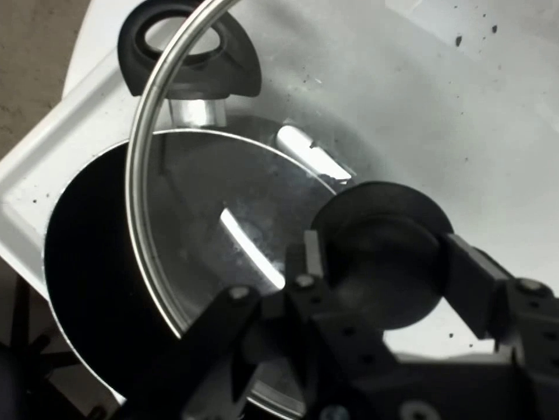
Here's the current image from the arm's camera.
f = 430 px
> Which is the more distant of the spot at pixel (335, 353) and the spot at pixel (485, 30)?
the spot at pixel (485, 30)
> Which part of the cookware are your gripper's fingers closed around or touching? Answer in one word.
Knob
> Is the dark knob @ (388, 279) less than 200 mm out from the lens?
yes
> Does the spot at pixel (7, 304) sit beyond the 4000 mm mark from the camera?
no
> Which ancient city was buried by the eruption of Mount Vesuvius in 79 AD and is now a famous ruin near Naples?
Pompeii
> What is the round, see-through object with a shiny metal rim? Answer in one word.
Lid
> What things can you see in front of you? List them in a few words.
A pot, a glass lid, a white surface, and your gripper
